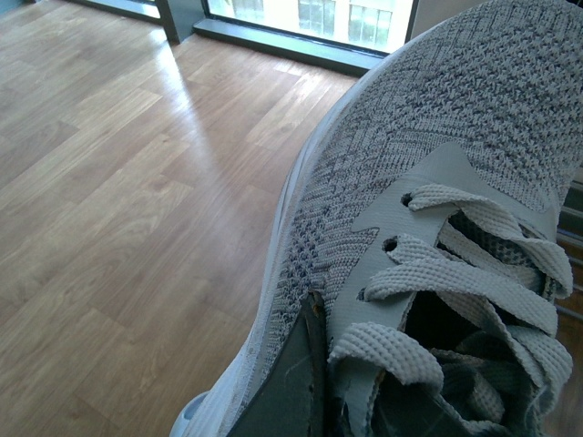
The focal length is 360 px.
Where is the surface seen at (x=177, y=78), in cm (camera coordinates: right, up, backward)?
(-41.0, 51.8, -129.5)

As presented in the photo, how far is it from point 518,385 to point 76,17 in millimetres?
2171

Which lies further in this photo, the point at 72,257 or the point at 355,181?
the point at 72,257

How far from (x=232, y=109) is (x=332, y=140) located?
43.66 inches

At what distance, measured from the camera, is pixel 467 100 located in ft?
0.361

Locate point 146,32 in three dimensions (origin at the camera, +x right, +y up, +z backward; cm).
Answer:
(-63.3, 83.1, -156.6)

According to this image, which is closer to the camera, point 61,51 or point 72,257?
point 72,257

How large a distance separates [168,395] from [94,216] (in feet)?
1.597

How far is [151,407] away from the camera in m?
0.602

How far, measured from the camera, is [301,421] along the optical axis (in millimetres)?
56

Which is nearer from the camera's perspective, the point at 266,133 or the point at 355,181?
the point at 355,181

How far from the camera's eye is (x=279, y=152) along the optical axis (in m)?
1.004

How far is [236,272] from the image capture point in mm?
757

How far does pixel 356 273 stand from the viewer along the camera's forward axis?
0.283 ft

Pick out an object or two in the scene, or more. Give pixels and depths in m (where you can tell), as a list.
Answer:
- pale laces (455,274)
- wooden floor (119,201): 0.902 m

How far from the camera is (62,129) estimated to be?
1111 millimetres

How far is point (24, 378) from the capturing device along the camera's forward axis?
64.5cm

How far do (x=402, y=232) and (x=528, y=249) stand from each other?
3.2 cm
